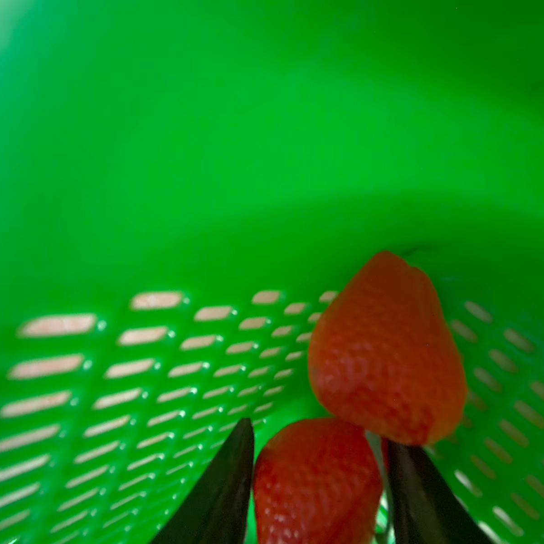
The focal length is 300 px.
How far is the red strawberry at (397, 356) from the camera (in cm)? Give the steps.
Real size ≈ 3.7 cm
Endpoints: (356, 424), (436, 294)
Size in the image = √((436 − 356)² + (424 − 294)²) = 153 px
Depth = focal length × real size ÷ size in the image = 300 × 3.7 ÷ 153 = 7.3 cm
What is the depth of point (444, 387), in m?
0.070
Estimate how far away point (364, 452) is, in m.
0.078
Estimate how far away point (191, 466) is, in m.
0.113
